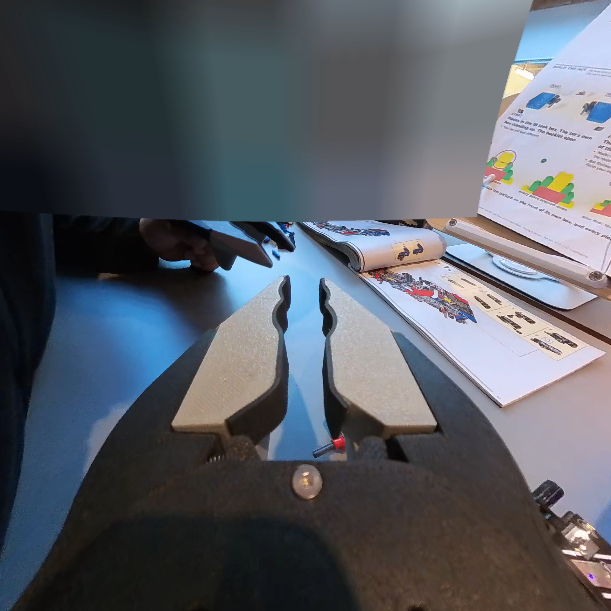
When the point at [475, 289] and the point at [42, 415] are compared by camera distance, the farther is the point at [475, 289].
When the point at [353, 389] and the point at [168, 336] are compared by camera distance, the farther is the point at [168, 336].
When the point at [224, 422] and the point at [164, 344] are compared by camera distance, the farther is the point at [164, 344].
The point at [431, 371] sits 7.9 centimetres from the camera.
